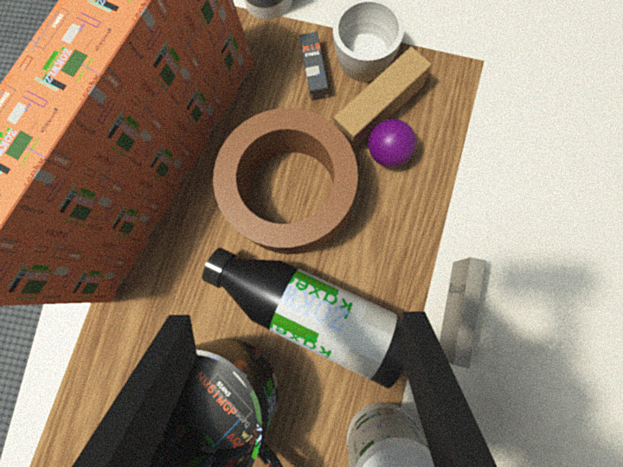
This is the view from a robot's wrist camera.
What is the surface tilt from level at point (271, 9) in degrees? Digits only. 89
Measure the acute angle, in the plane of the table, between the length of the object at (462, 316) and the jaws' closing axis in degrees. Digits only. 76
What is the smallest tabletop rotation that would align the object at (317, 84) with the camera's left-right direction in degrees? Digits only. 80
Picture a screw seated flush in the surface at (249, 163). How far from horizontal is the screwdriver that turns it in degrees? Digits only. 0
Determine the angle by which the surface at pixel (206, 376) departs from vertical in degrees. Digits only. 90
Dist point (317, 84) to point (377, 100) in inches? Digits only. 2.3
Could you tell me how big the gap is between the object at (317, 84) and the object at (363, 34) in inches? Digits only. 0.5
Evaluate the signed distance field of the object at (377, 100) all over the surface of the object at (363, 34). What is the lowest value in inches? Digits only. 0.2
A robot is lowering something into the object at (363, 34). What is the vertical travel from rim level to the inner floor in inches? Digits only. 1.3
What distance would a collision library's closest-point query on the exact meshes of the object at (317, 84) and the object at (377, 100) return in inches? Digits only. 1.2
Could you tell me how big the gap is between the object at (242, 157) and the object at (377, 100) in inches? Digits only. 0.4
